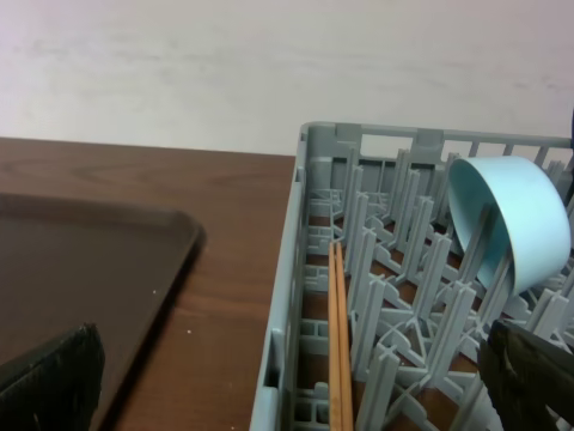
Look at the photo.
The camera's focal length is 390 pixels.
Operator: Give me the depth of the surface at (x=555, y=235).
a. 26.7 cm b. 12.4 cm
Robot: a.
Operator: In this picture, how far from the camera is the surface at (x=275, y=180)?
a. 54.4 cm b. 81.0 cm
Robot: a.
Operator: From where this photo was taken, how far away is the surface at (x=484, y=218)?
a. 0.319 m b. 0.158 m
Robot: a.
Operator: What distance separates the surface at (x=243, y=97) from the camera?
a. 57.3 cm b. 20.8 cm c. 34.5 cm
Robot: a.
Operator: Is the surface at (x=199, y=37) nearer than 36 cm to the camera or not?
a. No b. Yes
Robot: a.
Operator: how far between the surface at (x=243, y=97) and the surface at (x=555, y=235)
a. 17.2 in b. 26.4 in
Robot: a.
